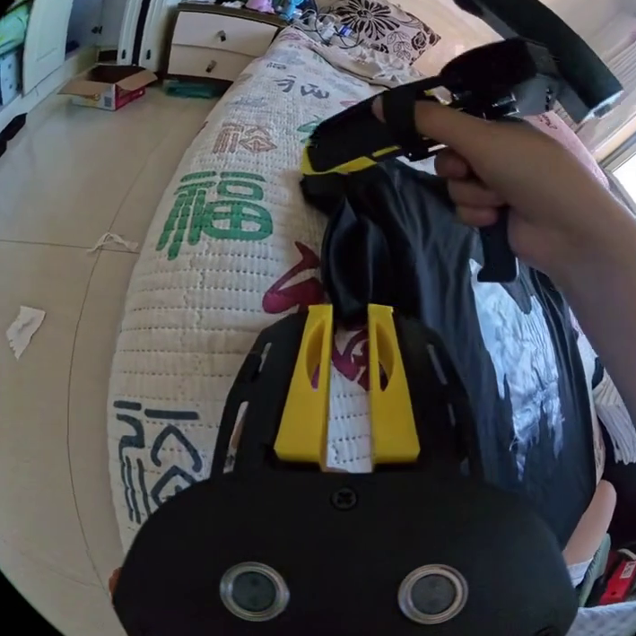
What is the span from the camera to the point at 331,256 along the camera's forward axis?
7.15 inches

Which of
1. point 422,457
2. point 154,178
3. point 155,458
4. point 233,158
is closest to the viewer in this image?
point 422,457

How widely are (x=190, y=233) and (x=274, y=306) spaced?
88 mm

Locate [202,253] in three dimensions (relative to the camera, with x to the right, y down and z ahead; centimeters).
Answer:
(-8.4, -4.4, 16.8)

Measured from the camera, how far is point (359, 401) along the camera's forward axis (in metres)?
0.163

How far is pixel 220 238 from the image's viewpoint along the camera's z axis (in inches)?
6.94

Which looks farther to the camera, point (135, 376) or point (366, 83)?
point (366, 83)

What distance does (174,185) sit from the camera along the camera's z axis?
20.5 centimetres

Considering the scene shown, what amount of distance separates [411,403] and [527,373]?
0.305m

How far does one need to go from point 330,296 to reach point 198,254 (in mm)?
100

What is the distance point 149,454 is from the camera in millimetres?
112

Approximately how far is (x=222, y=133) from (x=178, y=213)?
0.142 metres

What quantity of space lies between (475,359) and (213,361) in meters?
0.237

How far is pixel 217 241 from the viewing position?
0.174 meters

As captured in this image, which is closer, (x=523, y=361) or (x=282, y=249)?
(x=282, y=249)

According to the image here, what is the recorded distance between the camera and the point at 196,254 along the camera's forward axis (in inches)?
6.57

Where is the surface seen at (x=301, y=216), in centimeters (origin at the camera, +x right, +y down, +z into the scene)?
(-1.6, -8.9, 21.3)

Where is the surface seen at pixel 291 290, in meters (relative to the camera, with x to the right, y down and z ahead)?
(-0.019, -0.019, 0.177)

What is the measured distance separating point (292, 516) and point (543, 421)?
36.4 centimetres

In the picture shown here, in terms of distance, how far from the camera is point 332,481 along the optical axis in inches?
2.04

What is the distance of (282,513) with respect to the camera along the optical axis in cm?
4.6

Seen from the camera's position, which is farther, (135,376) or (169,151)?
(169,151)

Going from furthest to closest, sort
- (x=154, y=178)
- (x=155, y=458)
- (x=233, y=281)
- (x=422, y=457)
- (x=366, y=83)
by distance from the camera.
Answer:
(x=154, y=178) > (x=366, y=83) > (x=233, y=281) > (x=155, y=458) > (x=422, y=457)
